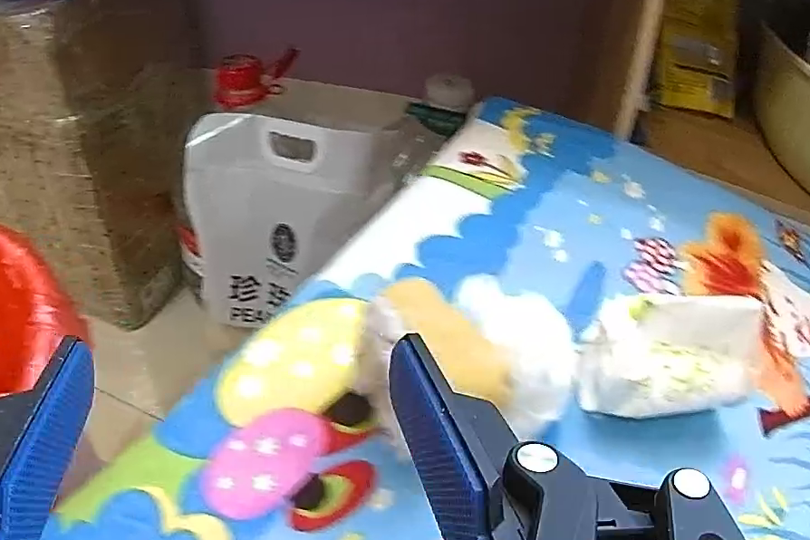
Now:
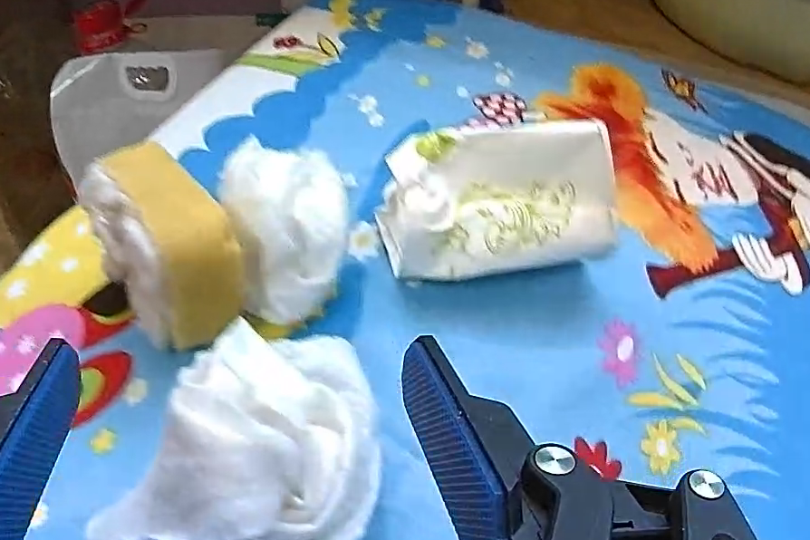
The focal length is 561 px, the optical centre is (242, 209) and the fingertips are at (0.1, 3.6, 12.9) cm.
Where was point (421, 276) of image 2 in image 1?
[608, 413]
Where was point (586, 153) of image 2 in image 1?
[742, 325]
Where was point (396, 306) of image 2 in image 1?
[583, 433]
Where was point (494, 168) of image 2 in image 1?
[679, 331]
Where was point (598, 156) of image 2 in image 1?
[749, 327]
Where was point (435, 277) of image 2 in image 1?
[619, 414]
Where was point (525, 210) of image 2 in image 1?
[694, 367]
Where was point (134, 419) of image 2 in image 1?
[381, 524]
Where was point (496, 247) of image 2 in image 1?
[670, 396]
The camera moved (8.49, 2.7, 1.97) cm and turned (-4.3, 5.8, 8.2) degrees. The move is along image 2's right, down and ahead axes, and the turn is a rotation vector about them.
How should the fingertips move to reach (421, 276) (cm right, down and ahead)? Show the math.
Match in image 1: (608, 413)
Lens distortion: too large to triangulate
Depth ≈ 19.4 cm
Right of the camera ≈ 6.5 cm
Down from the camera ≈ 2.4 cm
Offset = (right, down, depth) - fingertips = (6.5, 2.4, 19.4) - (0.1, 3.6, 12.9) = (6.4, -1.2, 6.5) cm
Would the fingertips close on that exact spot? no
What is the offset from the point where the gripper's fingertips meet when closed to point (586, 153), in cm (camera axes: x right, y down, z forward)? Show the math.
Match in image 1: (742, 325)
Lens distortion: too large to triangulate
Depth ≈ 17.5 cm
Right of the camera ≈ 12.5 cm
Down from the camera ≈ -2.0 cm
Offset = (right, down, depth) - fingertips = (12.5, -2.0, 17.5) - (0.1, 3.6, 12.9) = (12.4, -5.6, 4.6) cm
Would the fingertips close on that exact spot? no
